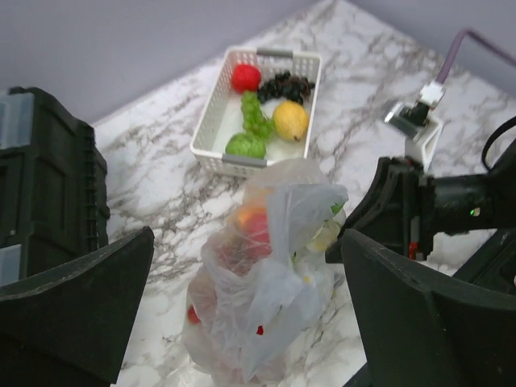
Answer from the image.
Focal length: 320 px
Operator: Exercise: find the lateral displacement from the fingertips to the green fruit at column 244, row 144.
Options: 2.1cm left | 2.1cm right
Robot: 2.1cm left
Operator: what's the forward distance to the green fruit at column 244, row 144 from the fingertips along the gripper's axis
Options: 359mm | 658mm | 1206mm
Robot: 359mm
